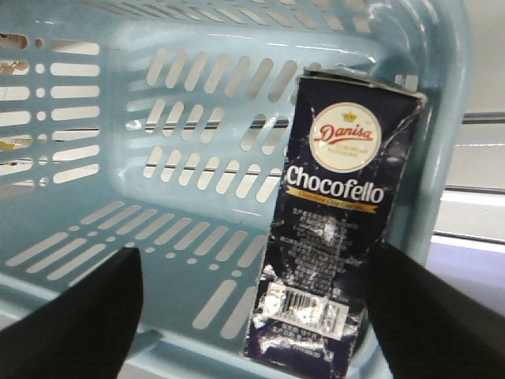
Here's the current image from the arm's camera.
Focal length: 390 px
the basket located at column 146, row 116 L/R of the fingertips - Left.
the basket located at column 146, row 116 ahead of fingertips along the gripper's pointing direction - 23 cm.
